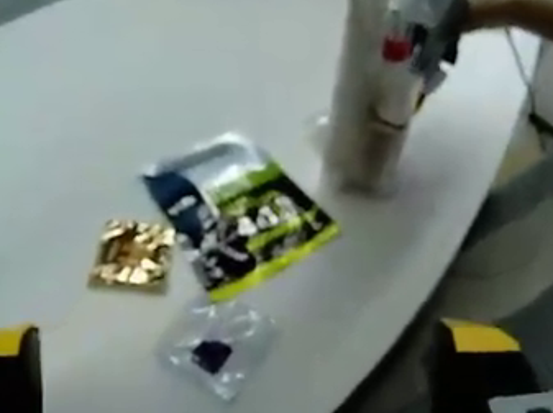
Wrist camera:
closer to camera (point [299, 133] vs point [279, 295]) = Point [279, 295].
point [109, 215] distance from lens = 28 centimeters.
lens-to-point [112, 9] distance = 66 centimeters.
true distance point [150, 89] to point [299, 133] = 21 centimeters.
